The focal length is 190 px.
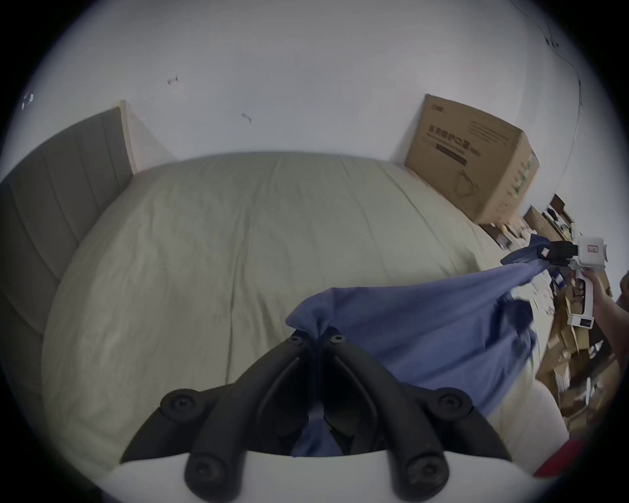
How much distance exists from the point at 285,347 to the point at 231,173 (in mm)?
619

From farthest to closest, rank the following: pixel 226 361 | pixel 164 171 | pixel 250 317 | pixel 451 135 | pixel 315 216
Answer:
1. pixel 451 135
2. pixel 164 171
3. pixel 315 216
4. pixel 250 317
5. pixel 226 361

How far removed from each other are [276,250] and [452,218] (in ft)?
2.178

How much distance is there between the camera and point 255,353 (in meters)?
0.208

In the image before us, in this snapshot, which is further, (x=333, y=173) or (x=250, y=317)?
(x=333, y=173)

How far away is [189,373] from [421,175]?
121.6cm

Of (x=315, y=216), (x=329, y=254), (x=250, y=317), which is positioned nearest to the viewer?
(x=250, y=317)

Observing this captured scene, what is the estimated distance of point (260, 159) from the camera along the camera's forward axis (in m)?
0.671

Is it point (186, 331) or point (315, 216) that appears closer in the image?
point (186, 331)

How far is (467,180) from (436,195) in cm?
17.4

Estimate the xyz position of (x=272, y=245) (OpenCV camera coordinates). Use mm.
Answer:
(-80, -12, 344)

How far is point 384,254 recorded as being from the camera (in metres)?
0.374

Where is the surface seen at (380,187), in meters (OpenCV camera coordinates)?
(0.239, -0.237, 0.626)

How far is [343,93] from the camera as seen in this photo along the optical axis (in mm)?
644

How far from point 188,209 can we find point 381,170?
79.1cm

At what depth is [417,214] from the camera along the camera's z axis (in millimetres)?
534

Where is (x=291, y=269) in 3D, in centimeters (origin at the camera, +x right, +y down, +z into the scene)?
(-3.9, 2.9, 31.1)

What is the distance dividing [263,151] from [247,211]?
51.6 cm

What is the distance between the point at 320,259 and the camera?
0.337 meters

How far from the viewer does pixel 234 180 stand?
1.695 feet

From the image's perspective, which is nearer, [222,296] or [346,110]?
[222,296]

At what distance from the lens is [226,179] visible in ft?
1.687

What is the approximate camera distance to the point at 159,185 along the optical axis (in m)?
0.471
